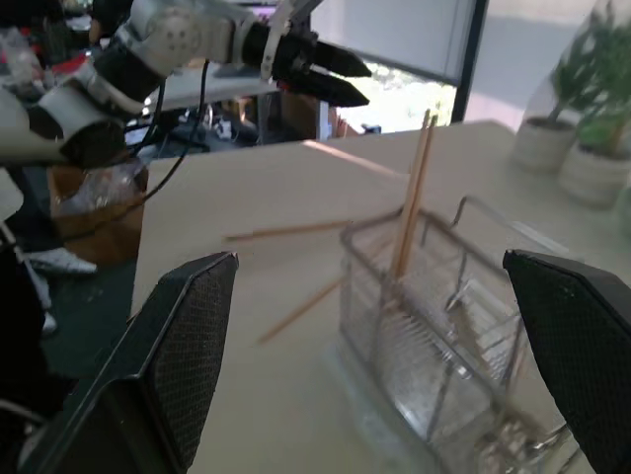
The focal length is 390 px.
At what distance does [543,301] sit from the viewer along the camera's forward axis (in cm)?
8.6

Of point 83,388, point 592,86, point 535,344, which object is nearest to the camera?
point 83,388

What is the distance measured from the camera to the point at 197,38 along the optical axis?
372 mm

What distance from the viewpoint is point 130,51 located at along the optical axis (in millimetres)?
368

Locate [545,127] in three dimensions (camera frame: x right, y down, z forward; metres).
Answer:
(0.400, -0.190, 0.676)

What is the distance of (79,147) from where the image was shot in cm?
39.0

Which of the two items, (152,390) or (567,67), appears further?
(567,67)

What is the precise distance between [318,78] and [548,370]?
0.369 meters

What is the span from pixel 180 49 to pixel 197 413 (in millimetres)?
384

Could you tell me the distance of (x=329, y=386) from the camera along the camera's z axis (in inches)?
14.09

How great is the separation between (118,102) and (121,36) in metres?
0.062

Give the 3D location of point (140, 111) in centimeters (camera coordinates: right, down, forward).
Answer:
(-18.6, -13.4, 40.9)

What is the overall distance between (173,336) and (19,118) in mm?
401

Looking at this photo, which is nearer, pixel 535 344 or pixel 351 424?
pixel 535 344

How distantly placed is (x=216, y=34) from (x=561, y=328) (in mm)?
397

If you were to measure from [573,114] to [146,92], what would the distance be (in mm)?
652

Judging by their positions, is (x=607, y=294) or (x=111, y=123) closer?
(x=607, y=294)

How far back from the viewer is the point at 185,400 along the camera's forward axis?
66 millimetres

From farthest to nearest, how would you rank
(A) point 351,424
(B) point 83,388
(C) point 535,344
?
1. (A) point 351,424
2. (C) point 535,344
3. (B) point 83,388

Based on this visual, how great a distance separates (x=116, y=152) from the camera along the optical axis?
0.422 metres

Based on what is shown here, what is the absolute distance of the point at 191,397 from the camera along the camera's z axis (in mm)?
69

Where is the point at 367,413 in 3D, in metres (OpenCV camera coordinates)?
(0.045, 0.153, 0.337)

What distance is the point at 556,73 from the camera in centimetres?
65.1
